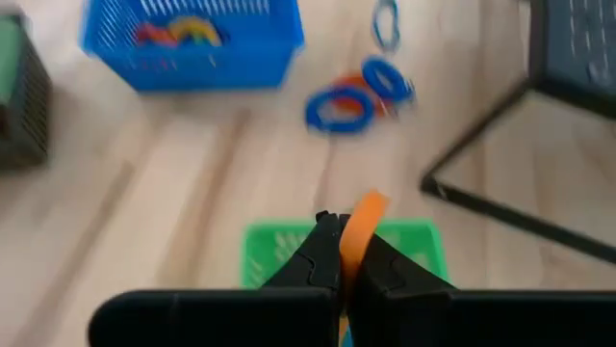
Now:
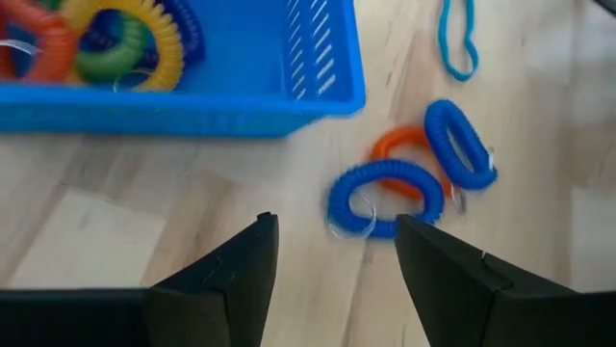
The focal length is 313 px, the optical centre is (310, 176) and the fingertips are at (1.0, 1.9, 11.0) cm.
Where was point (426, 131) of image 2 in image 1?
[363, 73]
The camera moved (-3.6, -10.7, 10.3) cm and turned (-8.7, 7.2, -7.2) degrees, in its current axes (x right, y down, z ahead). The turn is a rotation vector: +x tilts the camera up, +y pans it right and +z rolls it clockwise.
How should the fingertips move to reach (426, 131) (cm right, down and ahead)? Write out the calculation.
In image 1: (363, 73)
Lens distortion: small
Corrected for the turn = (363, 73) rotated by (8.7, -7.2, 7.2) degrees = (341, 25)
Shift in y = 25 - 131 = -106 px
Pixels from centre = 25 - 176 = -151 px
Depth = (focal length · move down - pixels from centre · move ahead) / shift = (313 · (-10.7) - (-151) · 10.3) / (-106) = (-3349.1 - (-1555.3)) / (-106) = -1793.8 / (-106) = 16.9 cm
Right of the camera = (x - centre x) · depth / focal length = (426 - 310) · 16.9 / 313 = 6.3 cm
Down from the camera = (y - centre y) · depth / focal length = (131 - 176) · 16.9 / 313 = -2.4 cm
Offset = (right, down, depth) - fingertips = (6.3, -2.4, 16.9) - (1.0, 1.9, 11.0) = (5.3, -4.3, 5.9) cm
Would the fingertips close on that exact spot? no
